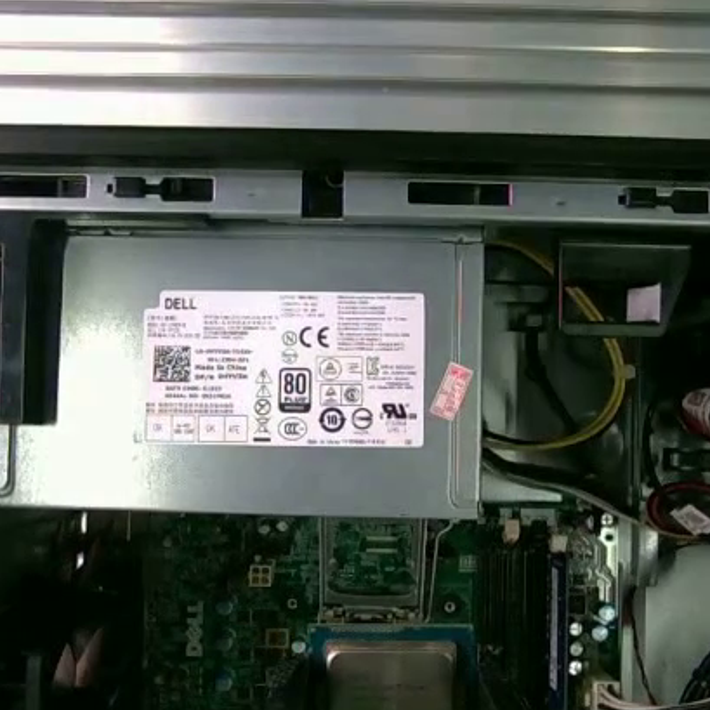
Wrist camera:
> How wide is the grey power supply, so I know how far to open the claw?
Approx. 0.078 m.
> The grey power supply — how long is it?
Approx. 0.116 m.
